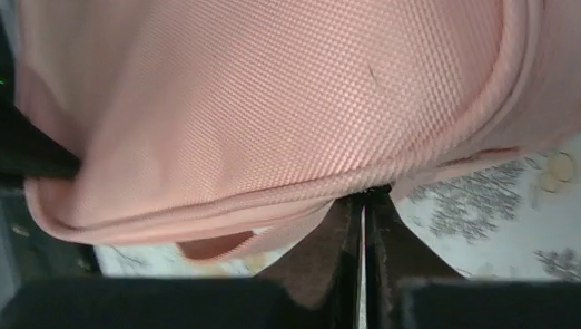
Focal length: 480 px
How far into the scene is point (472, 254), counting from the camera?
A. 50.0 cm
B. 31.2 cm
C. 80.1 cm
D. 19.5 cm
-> D
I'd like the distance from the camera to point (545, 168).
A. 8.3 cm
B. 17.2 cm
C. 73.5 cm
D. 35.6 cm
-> B
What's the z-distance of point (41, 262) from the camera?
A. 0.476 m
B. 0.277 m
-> A
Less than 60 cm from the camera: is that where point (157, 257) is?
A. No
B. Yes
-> B
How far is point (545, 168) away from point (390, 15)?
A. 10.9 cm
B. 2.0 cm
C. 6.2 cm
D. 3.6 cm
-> A
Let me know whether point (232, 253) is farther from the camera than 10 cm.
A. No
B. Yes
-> B
